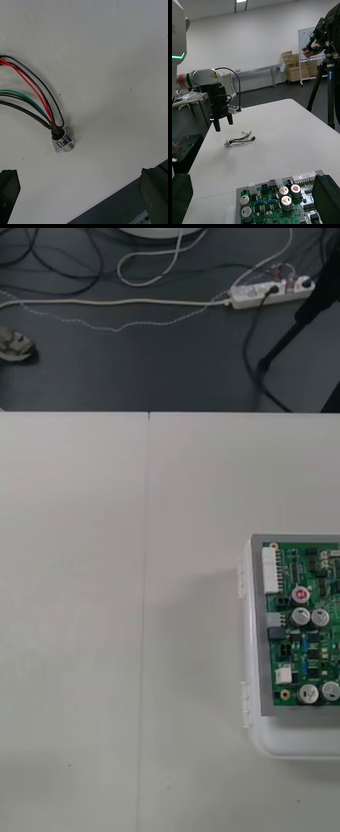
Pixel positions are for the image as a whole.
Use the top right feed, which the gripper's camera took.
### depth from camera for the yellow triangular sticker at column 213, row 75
23.2 inches.

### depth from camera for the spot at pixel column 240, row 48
177.9 inches.

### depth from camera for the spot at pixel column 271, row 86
204.9 inches.

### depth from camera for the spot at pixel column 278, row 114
38.9 inches.

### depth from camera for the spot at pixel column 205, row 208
16.6 inches.

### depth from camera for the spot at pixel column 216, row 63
179.6 inches.

